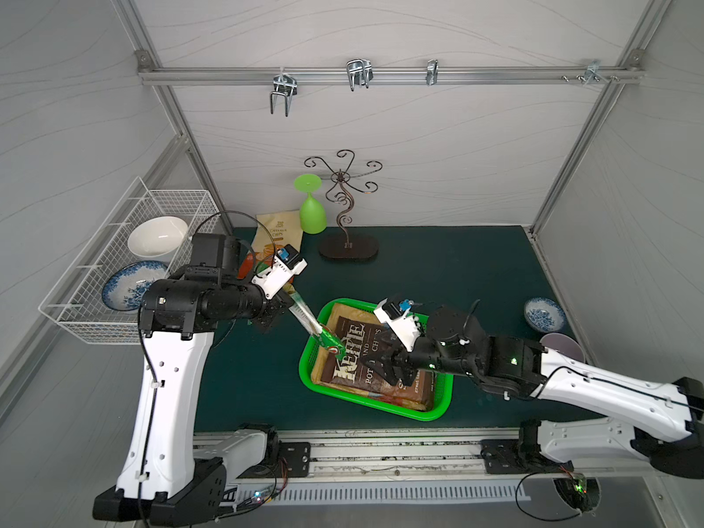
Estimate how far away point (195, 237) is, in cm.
46.1
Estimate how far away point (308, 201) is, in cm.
93.9
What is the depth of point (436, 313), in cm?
49.2
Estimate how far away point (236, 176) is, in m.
1.08
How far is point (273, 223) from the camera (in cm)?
120.0
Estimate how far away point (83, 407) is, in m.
0.62
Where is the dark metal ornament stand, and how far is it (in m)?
(346, 246), 1.167 m
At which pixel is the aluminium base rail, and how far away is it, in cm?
(444, 467), 74.2 cm
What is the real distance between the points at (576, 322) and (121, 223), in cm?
129.0
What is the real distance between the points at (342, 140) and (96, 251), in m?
0.67
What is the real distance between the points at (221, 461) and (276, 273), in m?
0.29
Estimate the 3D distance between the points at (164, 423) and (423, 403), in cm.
57.1
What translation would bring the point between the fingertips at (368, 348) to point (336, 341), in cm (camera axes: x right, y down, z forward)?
-6.1, -1.4, -0.1
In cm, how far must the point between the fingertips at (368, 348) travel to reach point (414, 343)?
11.1
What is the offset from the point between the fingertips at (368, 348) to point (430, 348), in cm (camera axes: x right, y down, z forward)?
10.4, -2.5, -9.1
